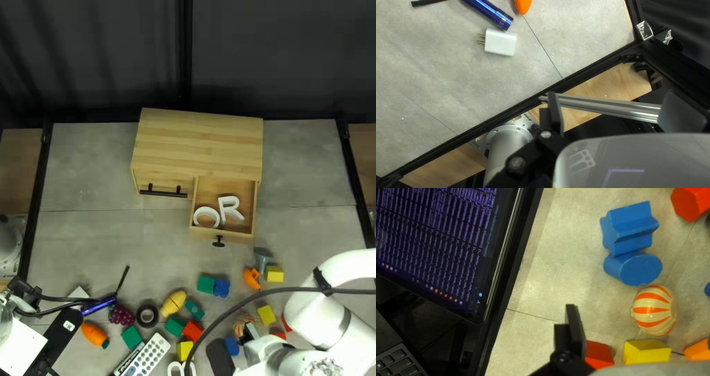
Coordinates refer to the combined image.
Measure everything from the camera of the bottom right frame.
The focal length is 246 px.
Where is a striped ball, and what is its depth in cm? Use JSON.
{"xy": [653, 310], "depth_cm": 25.1}
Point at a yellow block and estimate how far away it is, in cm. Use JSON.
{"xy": [646, 351], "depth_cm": 28.0}
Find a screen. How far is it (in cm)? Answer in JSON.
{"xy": [421, 242], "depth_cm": 25.3}
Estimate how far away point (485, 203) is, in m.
0.222
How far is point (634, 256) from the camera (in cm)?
23.0
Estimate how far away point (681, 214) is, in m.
0.255
